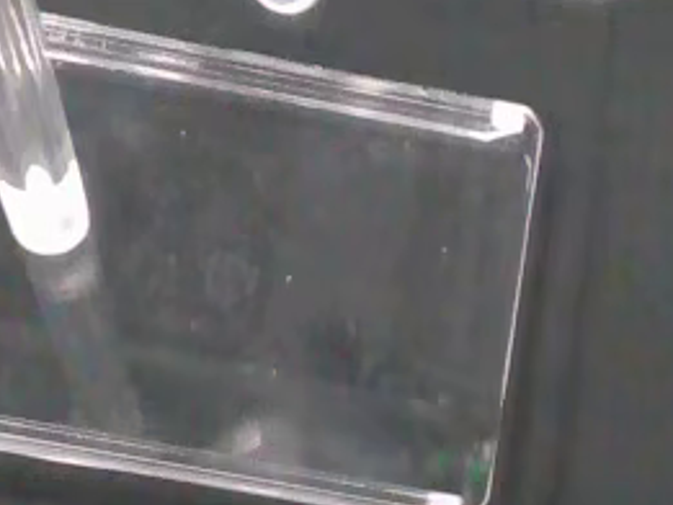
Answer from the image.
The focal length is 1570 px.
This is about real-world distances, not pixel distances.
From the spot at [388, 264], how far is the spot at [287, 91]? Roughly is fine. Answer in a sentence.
In the real scene, the spot at [388, 264] and the spot at [287, 91] are separated by 46 millimetres, point to point.
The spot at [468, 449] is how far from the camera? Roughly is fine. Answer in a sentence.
The camera is separated from the spot at [468, 449] by 320 millimetres.
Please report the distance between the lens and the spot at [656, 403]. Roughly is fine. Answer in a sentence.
From where the picture was taken, the spot at [656, 403] is about 327 millimetres away.
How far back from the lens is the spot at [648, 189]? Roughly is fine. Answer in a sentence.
Judging by eye, the spot at [648, 189] is 348 millimetres from the camera.
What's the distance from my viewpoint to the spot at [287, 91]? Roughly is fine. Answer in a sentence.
The depth of the spot at [287, 91] is 351 millimetres.
